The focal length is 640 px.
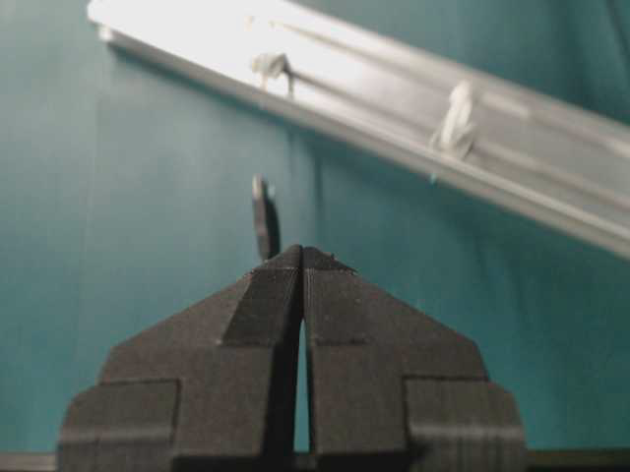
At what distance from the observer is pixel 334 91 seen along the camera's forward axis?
0.395 metres

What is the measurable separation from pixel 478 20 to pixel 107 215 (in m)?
0.263

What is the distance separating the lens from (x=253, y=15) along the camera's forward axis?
0.424 meters

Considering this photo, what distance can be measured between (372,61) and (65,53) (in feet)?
0.699

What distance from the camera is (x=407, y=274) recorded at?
0.354m

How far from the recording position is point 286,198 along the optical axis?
14.96 inches

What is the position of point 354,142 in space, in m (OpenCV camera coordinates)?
(0.026, -0.062, 0.387)

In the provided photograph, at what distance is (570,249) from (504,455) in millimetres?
304

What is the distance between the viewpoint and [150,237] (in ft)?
1.255

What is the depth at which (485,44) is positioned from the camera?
40.0 cm

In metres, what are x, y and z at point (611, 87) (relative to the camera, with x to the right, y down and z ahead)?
(0.178, -0.094, 0.379)

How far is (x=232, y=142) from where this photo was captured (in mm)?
398

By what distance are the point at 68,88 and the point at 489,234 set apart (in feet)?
0.953

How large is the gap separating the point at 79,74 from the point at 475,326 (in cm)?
30.7

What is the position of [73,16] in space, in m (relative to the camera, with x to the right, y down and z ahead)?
(-0.169, -0.163, 0.453)

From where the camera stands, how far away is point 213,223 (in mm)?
380

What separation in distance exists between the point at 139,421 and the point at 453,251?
30.3 centimetres

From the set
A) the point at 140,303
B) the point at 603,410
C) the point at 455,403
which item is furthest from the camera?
the point at 140,303

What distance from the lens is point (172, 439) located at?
6.8 cm

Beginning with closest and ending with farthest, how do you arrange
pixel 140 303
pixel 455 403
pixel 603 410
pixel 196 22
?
pixel 455 403 → pixel 603 410 → pixel 140 303 → pixel 196 22

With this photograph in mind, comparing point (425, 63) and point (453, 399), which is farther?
point (425, 63)

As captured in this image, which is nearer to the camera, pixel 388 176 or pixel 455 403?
pixel 455 403
